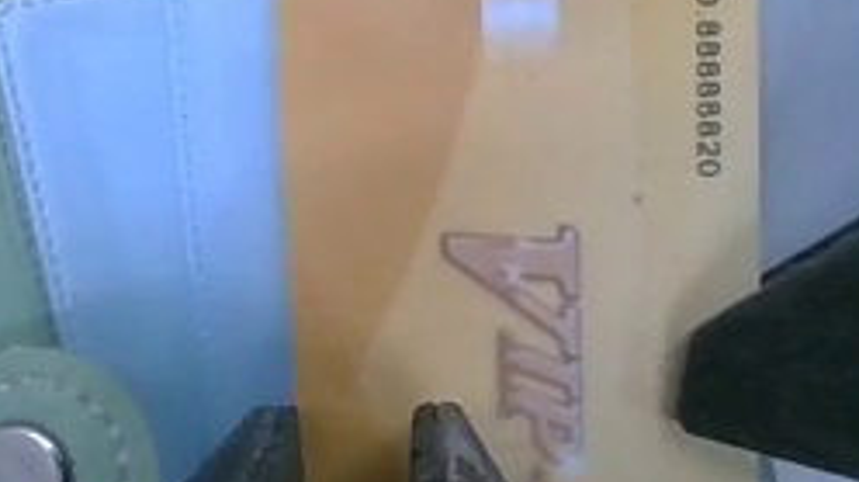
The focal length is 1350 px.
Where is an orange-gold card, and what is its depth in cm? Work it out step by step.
Position in the image: (521, 91)
Endpoints: (291, 292), (758, 268)
Apparent size = √((758 - 291)² + (292 - 268)²) = 468 px
Actual size ≈ 5.5 cm
Depth = focal length × actual size / apparent size = 1350 × 5.5 / 468 = 15.9 cm
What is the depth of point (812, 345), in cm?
14.5
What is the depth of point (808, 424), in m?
0.15
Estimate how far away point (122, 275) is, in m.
0.15
